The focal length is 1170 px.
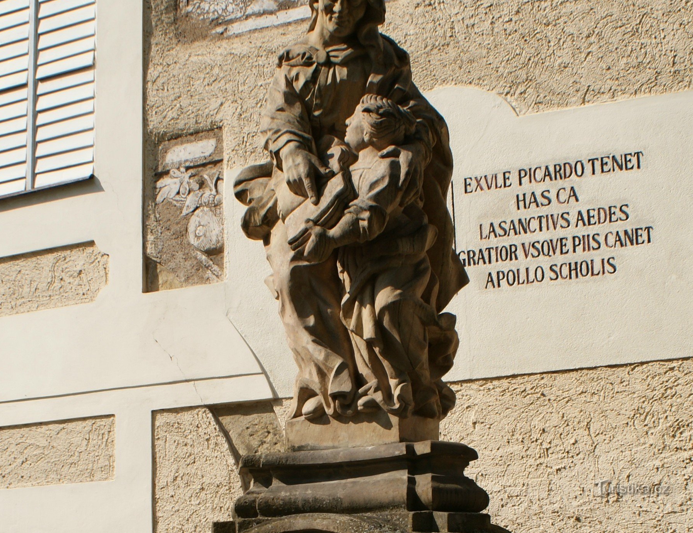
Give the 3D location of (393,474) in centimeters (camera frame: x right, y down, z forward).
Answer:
(14, 62, 347)

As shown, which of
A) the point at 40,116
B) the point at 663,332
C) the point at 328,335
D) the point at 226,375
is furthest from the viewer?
the point at 40,116

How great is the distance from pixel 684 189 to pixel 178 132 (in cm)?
303

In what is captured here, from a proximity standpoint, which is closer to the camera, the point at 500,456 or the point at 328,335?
the point at 328,335

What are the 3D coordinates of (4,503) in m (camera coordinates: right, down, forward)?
(-2.01, 1.39, 6.88)

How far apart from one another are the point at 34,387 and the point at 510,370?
294cm

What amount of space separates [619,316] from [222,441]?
225 centimetres

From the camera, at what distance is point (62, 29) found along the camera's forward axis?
7653 millimetres

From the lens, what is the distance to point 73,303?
277 inches

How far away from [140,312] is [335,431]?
334 cm

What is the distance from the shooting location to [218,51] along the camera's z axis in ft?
23.0

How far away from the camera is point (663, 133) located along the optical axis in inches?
224

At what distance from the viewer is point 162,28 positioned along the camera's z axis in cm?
724

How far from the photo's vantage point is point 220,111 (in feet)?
22.7

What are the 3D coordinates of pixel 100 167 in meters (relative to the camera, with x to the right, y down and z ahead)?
(-1.51, -0.61, 7.16)

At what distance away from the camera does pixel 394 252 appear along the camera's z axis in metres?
3.63

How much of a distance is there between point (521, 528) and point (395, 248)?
236cm

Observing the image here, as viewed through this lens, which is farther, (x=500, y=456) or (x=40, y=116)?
(x=40, y=116)

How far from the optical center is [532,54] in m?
6.10

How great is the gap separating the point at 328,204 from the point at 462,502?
993mm

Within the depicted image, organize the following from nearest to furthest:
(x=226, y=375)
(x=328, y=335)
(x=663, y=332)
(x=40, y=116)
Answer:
1. (x=328, y=335)
2. (x=663, y=332)
3. (x=226, y=375)
4. (x=40, y=116)

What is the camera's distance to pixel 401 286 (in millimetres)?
3615
